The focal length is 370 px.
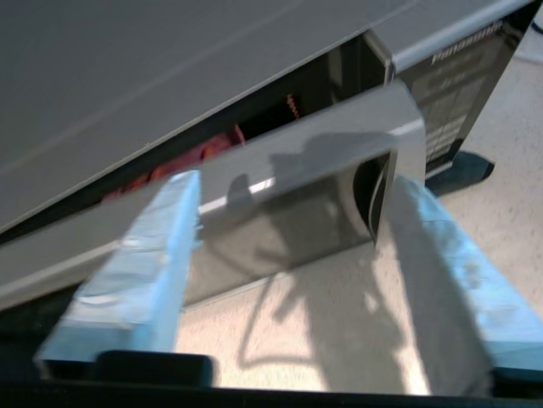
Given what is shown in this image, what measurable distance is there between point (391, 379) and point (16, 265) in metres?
0.375

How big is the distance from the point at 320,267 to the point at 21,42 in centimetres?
37.6

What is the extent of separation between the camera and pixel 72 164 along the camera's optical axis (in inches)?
9.01

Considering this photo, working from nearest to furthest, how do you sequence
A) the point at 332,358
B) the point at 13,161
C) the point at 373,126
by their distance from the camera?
the point at 373,126, the point at 13,161, the point at 332,358

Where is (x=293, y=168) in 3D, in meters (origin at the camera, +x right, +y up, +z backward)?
(0.011, 0.018, -0.187)

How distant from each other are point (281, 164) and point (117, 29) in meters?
0.170

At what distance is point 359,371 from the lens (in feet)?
1.342

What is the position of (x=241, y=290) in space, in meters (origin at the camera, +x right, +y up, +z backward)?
(-0.040, -0.111, -0.468)

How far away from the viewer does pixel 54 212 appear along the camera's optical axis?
0.761 ft

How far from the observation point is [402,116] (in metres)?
0.179

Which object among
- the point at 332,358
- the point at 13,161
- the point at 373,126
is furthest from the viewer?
the point at 332,358

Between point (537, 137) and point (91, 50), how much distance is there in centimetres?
49.0

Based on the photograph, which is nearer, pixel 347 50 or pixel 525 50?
pixel 347 50

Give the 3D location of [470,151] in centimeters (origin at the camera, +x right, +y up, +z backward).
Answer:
(24.8, 6.5, -46.1)

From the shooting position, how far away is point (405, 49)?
0.631 ft

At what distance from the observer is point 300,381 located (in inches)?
16.49

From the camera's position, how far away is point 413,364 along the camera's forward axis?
15.79 inches

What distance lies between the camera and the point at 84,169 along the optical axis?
0.224m

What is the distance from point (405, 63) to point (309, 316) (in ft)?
1.062

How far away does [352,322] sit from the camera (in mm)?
427

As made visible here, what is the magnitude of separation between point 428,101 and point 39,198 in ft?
0.861

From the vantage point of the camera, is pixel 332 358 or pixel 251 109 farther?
pixel 332 358

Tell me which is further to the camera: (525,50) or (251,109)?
(525,50)
